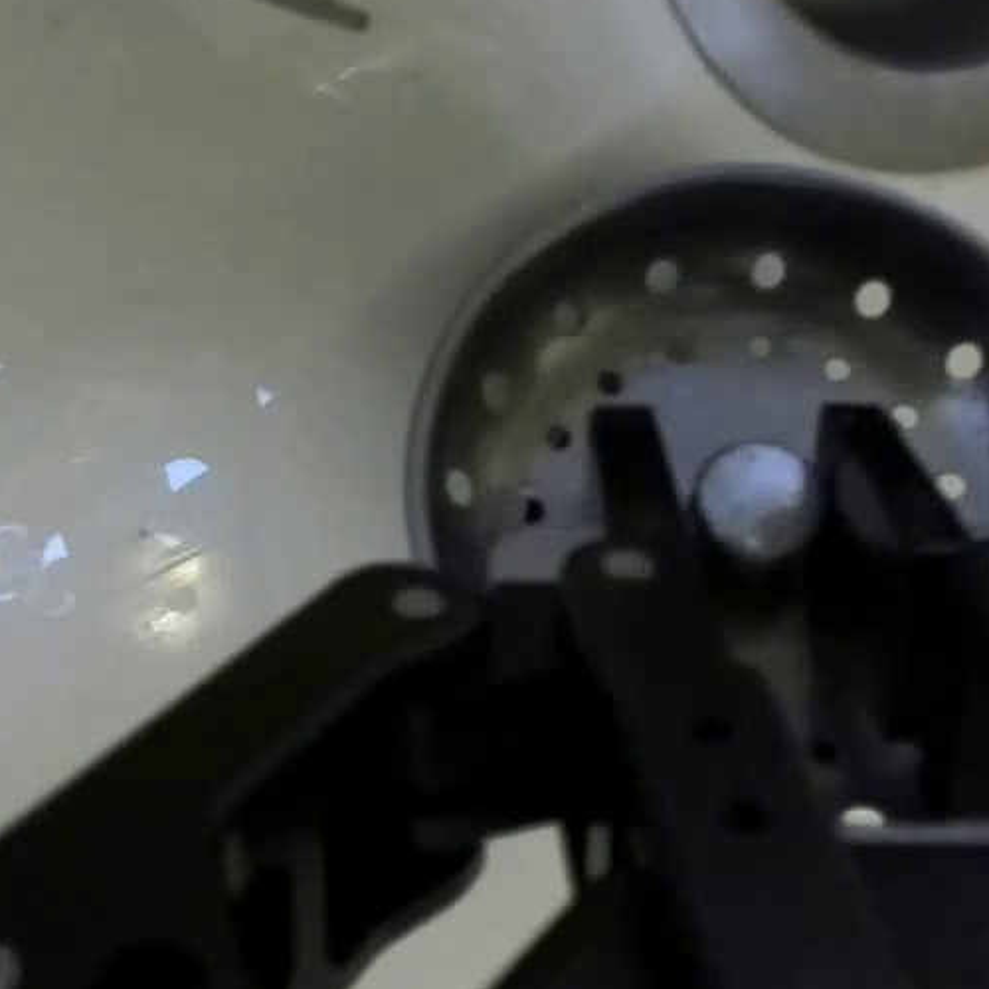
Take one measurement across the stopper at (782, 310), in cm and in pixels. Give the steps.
True size: about 4.7 cm
Opposite edges: (778, 554), (785, 170)
Size in pixels = sqrt((785 - 778)^2 + (554 - 170)^2) = 384 px
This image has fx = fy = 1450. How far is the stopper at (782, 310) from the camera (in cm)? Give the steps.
Distance = focal length * true size / size in pixels = 1450 * 4.7 / 384 = 17.7 cm
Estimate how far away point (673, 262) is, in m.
0.18
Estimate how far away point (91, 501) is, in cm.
17.0
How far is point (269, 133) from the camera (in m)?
0.16
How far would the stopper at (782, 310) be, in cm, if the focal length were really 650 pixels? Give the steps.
Distance = focal length * true size / size in pixels = 650 * 4.7 / 384 = 8.0 cm
